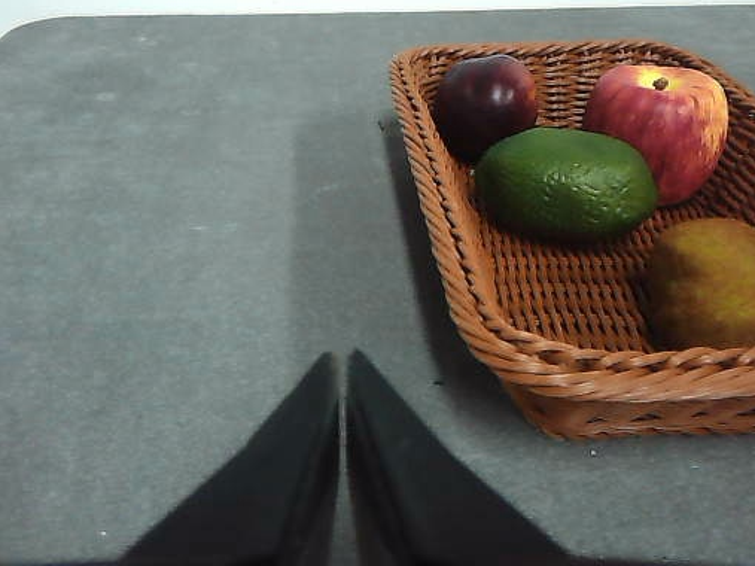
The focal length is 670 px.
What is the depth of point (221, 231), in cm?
36.5
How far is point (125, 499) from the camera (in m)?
0.231
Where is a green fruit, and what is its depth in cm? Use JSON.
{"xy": [566, 183], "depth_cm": 30.9}
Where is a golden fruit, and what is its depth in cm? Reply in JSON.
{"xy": [727, 283], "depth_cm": 25.0}
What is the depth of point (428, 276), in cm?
33.3
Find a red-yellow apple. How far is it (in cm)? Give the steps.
Position in the image: (660, 119)
Edges: (615, 67), (713, 169)
Size in pixels = √((713 - 615)² + (169 - 67)²) = 141 px
Actual size ≈ 7.2 cm
Depth = focal length · actual size / size in pixels = 670 · 7.2 / 141 = 34.2 cm
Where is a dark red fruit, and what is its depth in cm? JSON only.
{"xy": [484, 102], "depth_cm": 37.8}
